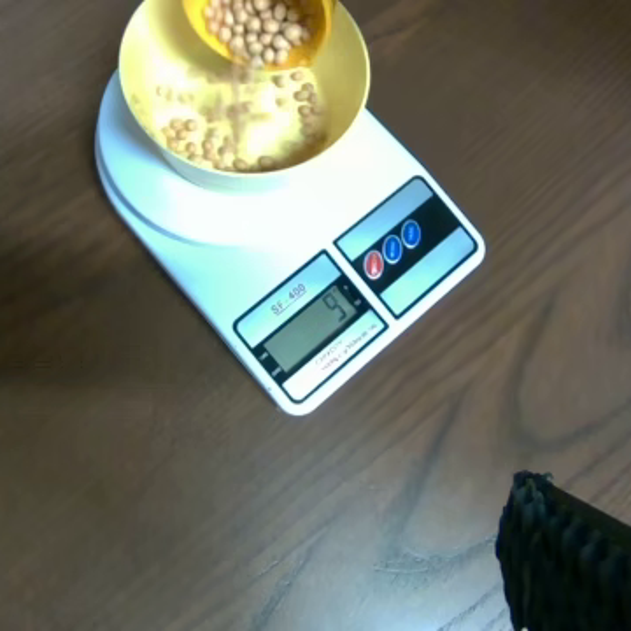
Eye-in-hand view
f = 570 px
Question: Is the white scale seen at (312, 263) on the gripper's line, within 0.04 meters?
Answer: no

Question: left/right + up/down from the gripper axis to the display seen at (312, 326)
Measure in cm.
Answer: To line the gripper up with the display seen at (312, 326) in its own frame, it should move 4.1 centimeters right and 6.7 centimeters down.

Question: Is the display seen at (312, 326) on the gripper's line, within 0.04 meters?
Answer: no

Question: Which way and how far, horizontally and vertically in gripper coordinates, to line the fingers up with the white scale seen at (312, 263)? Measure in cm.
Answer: It's 4.1 centimeters right and 3.9 centimeters down in the gripper's frame.

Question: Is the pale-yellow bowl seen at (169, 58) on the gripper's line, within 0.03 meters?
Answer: no

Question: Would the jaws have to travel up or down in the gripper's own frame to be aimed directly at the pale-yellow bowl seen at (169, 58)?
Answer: Move up.

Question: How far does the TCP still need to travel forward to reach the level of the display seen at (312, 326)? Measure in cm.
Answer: Around 20.1 centimeters to go.

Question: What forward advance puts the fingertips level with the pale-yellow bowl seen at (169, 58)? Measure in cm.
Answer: Around 25.8 centimeters to go.

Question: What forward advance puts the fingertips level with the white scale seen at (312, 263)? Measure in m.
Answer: 0.221 meters forward.

